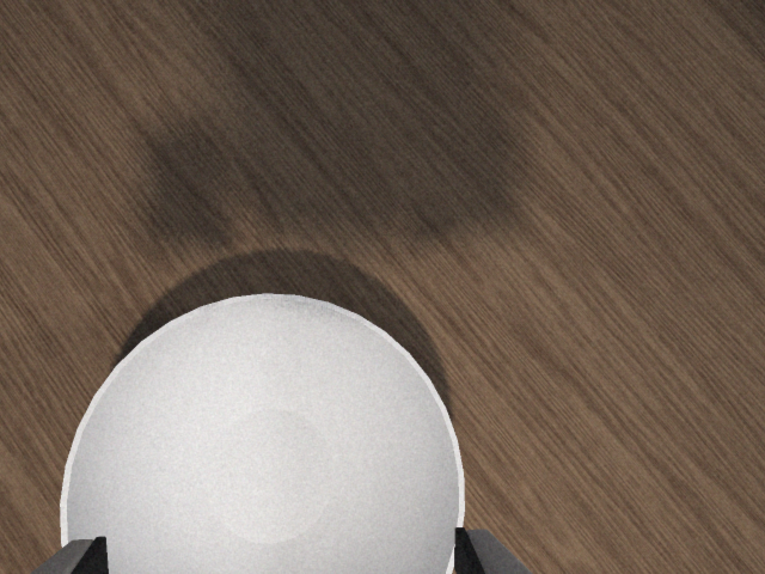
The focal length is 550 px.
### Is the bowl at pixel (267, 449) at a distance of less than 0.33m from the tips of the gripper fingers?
Yes

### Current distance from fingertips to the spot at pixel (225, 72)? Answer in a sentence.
Measured from the fingertips, the spot at pixel (225, 72) is 0.373m away.

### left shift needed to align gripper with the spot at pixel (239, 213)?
Yes

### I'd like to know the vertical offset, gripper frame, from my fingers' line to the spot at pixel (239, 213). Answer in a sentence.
In the wrist camera image, the vertical offset of the spot at pixel (239, 213) from the gripper's pointing line is 0.074m up.

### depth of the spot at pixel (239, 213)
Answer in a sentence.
Seen from the camera, the spot at pixel (239, 213) lies at a depth of 0.387m.

